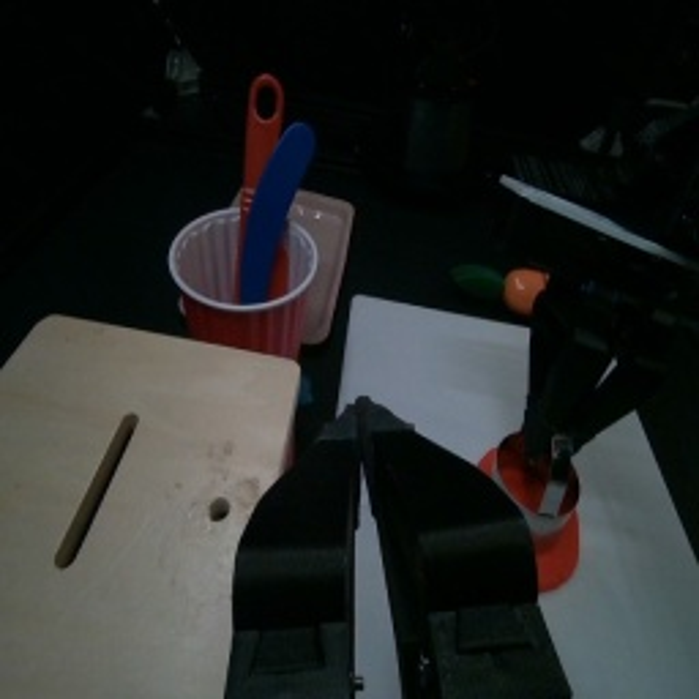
- the red cup near 244,331 depth (inches): 10.0
- the spot at 372,361 depth (inches): 14.8
- the blue knife near 277,208 depth (inches): 11.7
- the spot at 572,440 depth (inches): 9.6
